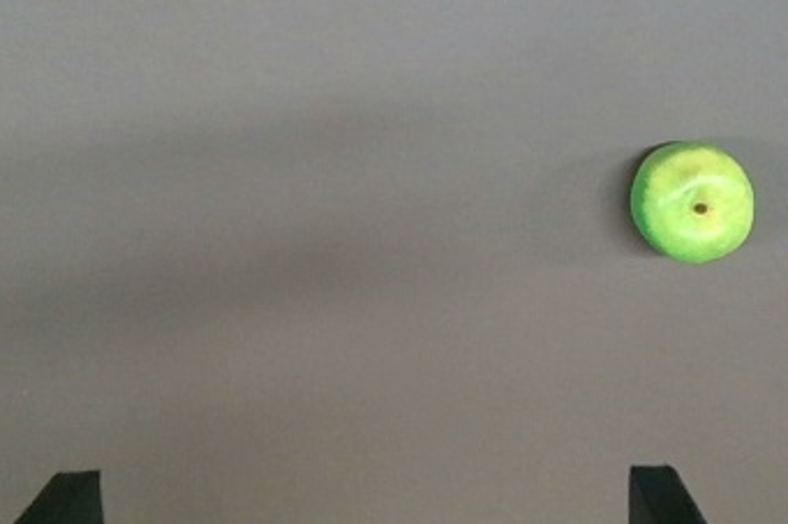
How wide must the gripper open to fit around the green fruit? Probably around 77 mm.
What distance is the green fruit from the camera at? The depth is 578 mm.
